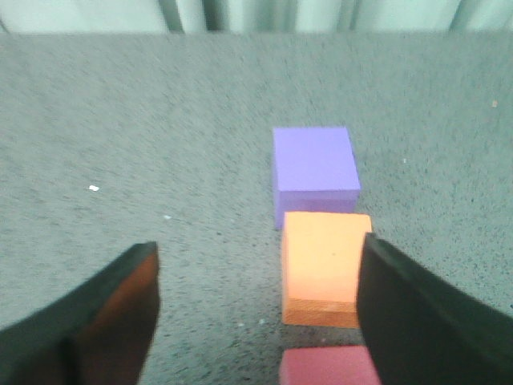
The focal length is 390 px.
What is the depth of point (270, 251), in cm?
32.3
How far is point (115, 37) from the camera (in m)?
0.487
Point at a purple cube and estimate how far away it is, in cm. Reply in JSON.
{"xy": [314, 168], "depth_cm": 29.8}
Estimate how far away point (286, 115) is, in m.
0.412
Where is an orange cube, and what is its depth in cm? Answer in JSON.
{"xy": [321, 242], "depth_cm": 26.4}
